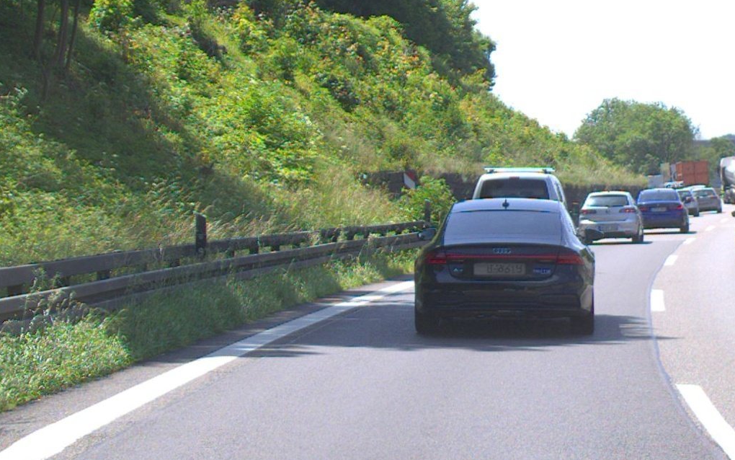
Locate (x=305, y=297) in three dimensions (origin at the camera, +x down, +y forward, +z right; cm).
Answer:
(86, 3173, -79)

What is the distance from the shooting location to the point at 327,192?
160ft

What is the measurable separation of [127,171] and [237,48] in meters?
15.5

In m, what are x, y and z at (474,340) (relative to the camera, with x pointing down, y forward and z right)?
(1.10, 24.86, 1.08)

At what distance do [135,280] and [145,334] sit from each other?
347cm

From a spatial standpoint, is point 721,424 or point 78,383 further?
point 78,383

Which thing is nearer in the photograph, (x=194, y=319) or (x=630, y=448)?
(x=630, y=448)

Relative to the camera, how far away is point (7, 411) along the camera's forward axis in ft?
53.4

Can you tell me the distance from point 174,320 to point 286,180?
2583cm

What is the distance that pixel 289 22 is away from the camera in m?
67.9

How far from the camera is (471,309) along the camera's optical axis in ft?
80.2

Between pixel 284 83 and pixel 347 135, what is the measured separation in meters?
3.00

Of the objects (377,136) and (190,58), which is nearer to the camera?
(190,58)

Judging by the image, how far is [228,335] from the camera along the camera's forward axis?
82.6 ft

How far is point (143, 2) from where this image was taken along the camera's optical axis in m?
54.7

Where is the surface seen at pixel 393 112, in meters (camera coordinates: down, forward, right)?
(-3.11, 65.94, 0.69)

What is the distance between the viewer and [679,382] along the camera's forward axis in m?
19.6

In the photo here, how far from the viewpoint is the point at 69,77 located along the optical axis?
147ft

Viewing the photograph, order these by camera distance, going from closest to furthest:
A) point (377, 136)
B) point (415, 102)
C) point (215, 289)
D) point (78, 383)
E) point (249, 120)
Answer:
point (78, 383) < point (215, 289) < point (249, 120) < point (377, 136) < point (415, 102)

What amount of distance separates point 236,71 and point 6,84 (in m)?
12.3

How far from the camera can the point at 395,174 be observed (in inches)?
2189

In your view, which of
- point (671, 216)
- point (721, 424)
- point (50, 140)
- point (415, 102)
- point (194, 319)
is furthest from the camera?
point (671, 216)

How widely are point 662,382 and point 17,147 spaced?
23104 millimetres
